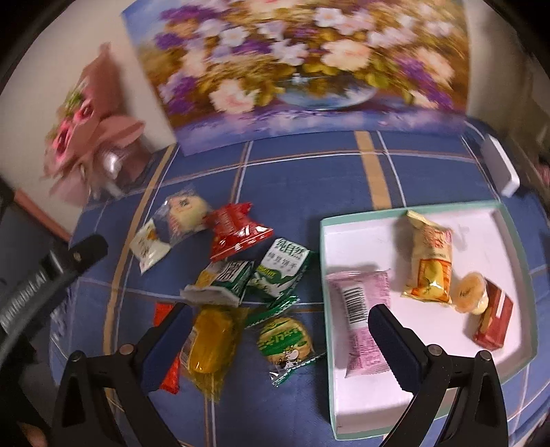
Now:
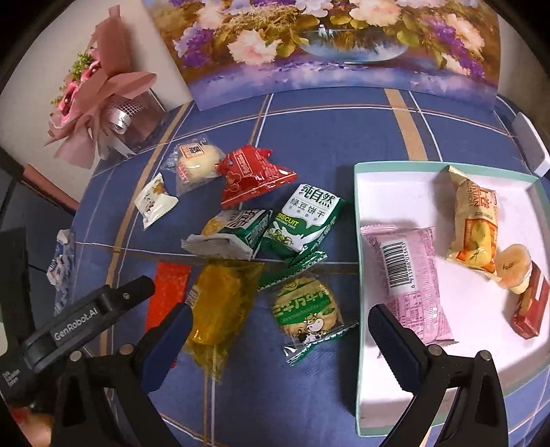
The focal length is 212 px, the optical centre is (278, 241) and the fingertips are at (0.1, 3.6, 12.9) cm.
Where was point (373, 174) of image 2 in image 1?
[338, 225]
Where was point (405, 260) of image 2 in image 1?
[361, 302]
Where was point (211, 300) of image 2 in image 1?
[207, 338]
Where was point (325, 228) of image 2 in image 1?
[297, 276]
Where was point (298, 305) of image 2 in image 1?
[278, 339]
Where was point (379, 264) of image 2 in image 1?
[341, 305]
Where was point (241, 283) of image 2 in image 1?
[231, 324]
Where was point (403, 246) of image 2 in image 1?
[360, 290]
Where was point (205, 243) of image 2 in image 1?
[200, 293]
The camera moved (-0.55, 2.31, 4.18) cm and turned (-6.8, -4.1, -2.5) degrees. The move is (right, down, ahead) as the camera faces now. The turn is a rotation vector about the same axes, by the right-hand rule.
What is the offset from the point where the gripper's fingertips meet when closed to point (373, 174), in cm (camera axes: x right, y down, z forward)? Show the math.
Match in image 1: (338, 225)
Lens distortion: too large to triangulate
Depth by eye ≈ 18.2 cm
Right of the camera ≈ 9.2 cm
Down from the camera ≈ -6.5 cm
From the fingertips = (right, down, depth) - fingertips = (9.2, -6.5, 18.2) - (0.1, 3.6, 12.9) = (9.1, -10.1, 5.3) cm
Between the fingers? no
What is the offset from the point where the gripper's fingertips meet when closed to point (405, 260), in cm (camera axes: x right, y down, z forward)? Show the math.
Match in image 1: (361, 302)
Lens distortion: too large to triangulate
Depth by eye ≈ 12.9 cm
Right of the camera ≈ 8.9 cm
Down from the camera ≈ 1.3 cm
From the fingertips = (right, down, depth) - fingertips = (8.9, 1.3, 12.9) - (0.1, 3.6, 12.9) = (8.8, -2.3, 0.0) cm
Between the fingers? no
